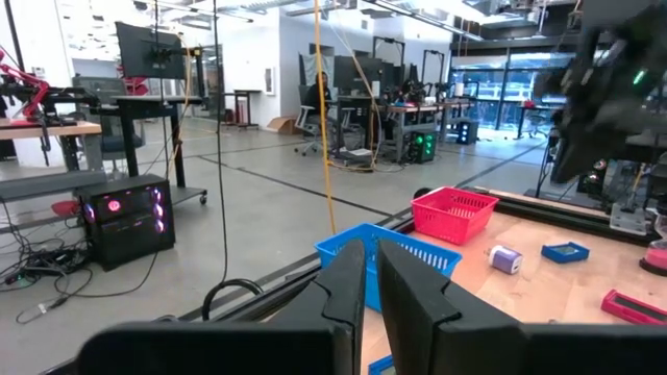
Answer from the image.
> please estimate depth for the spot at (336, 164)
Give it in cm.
Its depth is about 421.7 cm.
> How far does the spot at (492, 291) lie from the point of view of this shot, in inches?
The depth is 17.5 in.
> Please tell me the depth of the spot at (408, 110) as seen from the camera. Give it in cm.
The camera is 401.9 cm from the spot at (408, 110).
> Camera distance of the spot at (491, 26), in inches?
Roughly 195.0 in.
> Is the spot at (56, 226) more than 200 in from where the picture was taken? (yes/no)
No
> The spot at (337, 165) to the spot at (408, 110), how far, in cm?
106.6 cm
